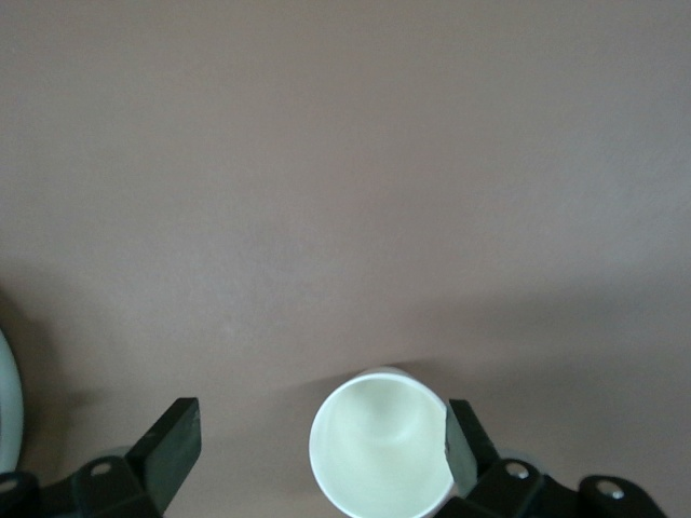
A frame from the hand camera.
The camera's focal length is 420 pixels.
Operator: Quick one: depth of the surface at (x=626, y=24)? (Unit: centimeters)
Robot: I'd say 30.2 centimeters.
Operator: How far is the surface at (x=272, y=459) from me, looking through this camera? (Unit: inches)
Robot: Looks like 11.8 inches.
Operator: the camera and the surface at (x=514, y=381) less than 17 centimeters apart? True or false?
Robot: False.
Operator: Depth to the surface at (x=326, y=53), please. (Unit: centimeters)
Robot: I'd estimate 31.9 centimeters.
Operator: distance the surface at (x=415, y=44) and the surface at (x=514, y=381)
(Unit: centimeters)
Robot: Around 25.7 centimeters.
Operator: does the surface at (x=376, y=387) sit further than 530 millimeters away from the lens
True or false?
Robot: False.
